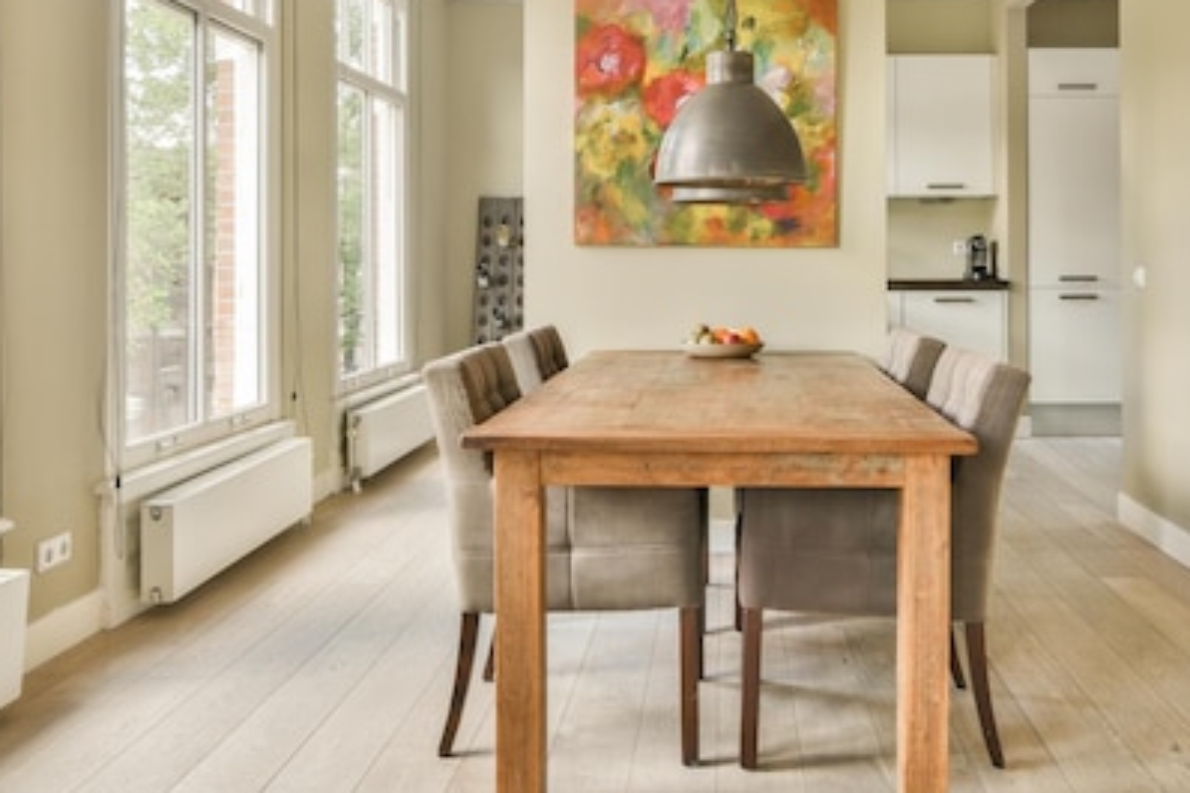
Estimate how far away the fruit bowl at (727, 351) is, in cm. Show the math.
Edges: (683, 350), (762, 350)
Actual span ≈ 28.0 cm
Span in pixels = 762 − 683 = 79 px
Focal length ≈ 1100 px
Depth = focal length × actual span ÷ span in pixels = 1100 × 28.0 ÷ 79 = 389.9 cm
